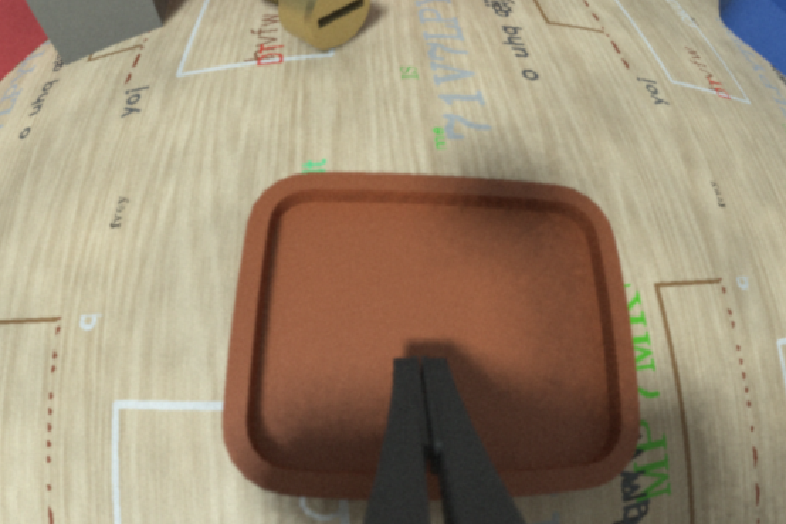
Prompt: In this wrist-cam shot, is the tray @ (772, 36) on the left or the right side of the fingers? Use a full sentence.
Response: The tray @ (772, 36) lies to the gripper's right.

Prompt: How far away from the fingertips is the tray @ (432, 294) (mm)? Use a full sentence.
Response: The separation between the fingertips and the tray @ (432, 294) measures 26 millimetres.

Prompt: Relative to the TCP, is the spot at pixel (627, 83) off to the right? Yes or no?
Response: yes

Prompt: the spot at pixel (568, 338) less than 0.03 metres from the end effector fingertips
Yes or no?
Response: no

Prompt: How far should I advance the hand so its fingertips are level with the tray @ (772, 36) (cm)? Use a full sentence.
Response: Along the tool axis, the tray @ (772, 36) sits beyond the tool tip by 15.5 centimetres.

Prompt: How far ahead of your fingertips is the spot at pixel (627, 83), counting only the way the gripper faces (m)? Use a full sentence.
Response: Counting only the direction the gripper points, the spot at pixel (627, 83) is ahead of the jaw tips by 0.104 metres.

